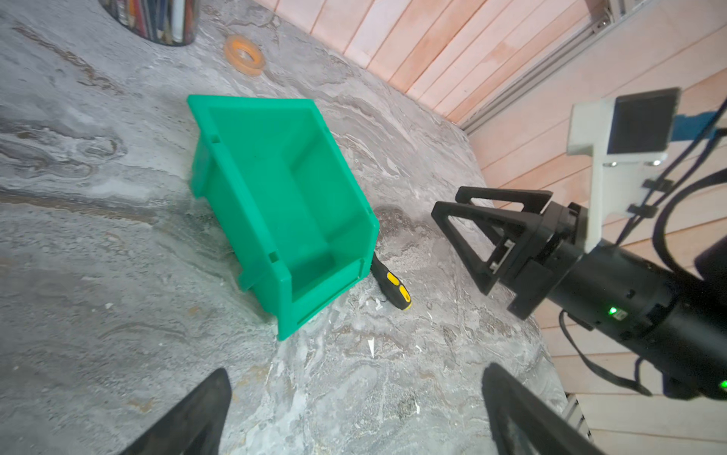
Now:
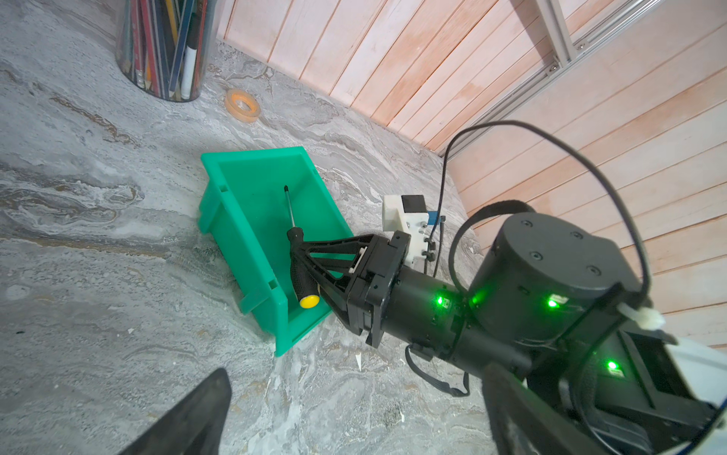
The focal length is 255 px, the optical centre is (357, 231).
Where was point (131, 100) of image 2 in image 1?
[112, 38]
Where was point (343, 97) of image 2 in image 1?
[359, 57]
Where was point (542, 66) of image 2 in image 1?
[589, 21]
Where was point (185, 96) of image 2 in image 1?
[177, 38]
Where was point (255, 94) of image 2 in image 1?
[259, 44]
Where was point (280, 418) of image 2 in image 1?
[283, 407]
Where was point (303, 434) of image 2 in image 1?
[309, 426]
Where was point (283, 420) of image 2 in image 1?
[286, 410]
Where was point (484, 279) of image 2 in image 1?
moved
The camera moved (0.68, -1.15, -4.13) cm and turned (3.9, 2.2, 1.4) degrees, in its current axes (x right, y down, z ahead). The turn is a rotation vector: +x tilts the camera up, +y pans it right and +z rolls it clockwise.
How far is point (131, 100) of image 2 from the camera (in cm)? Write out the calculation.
Same point in image 1: (112, 38)
Lens distortion: small, but non-square pixels can throw off triangulation
Depth by eye ≈ 28.5 cm
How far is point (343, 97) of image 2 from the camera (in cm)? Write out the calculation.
Same point in image 1: (359, 57)
Lens distortion: small, but non-square pixels can throw off triangulation
Depth by eye ≈ 60.8 cm
